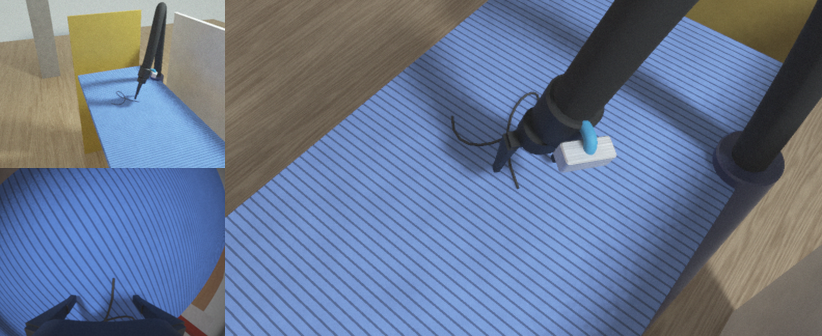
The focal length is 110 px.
1. What's the distance from my viewpoint to the spot at pixel (183, 194)? Answer in millimetres. A rough figure will do. Answer in a sentence.
The depth at the spot at pixel (183, 194) is 183 mm.
2. What's the z-distance of the spot at pixel (223, 230) from the camera? Answer in millimetres. A rough figure will do. Answer in a sentence.
The camera is separated from the spot at pixel (223, 230) by 312 mm.
3. Checking: how far is the spot at pixel (201, 219) from my camera right now? Answer in millimetres. A rough figure will do. Answer in a sentence.
Relative to the camera, the spot at pixel (201, 219) sits at a depth of 218 mm.
4. For the spot at pixel (215, 215) and the spot at pixel (117, 312), how much farther from the camera is the first? Answer in millimetres. A rough figure will do. Answer in a sentence.
Taking the spot at pixel (117, 312) as the reference, the spot at pixel (215, 215) is farther away by 87 mm.
5. Can you tell how far the spot at pixel (136, 270) is from the camera? Answer in millimetres. A rough figure will do. Answer in a sentence.
The camera sees the spot at pixel (136, 270) at a depth of 167 mm.
